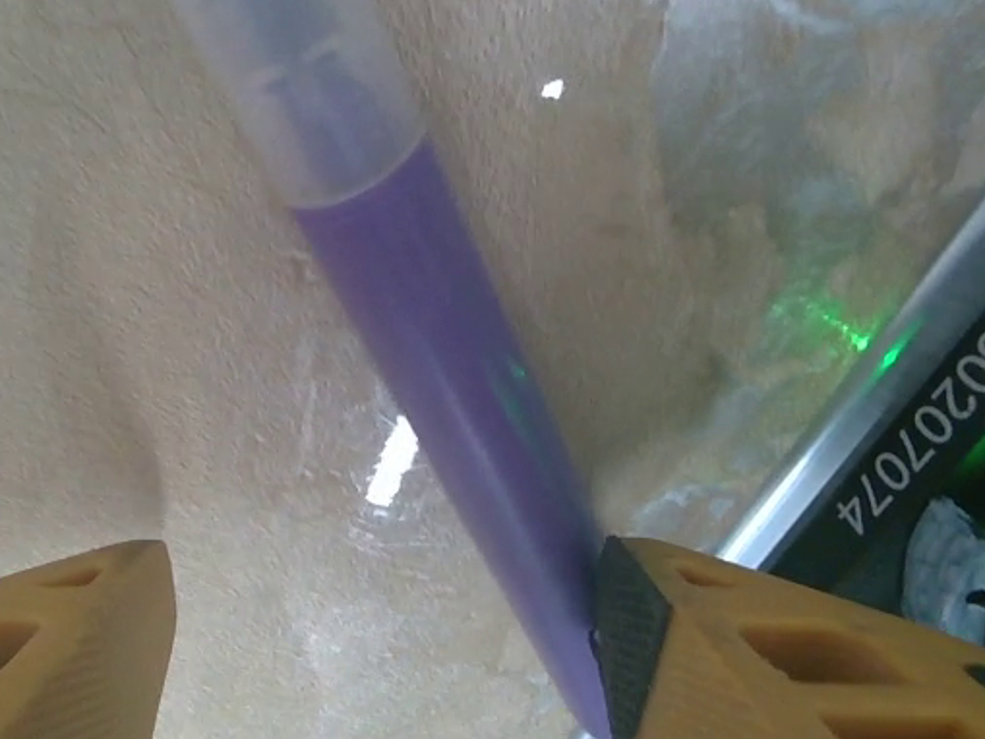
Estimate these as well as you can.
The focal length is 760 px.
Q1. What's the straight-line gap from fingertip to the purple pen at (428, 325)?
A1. 33mm.

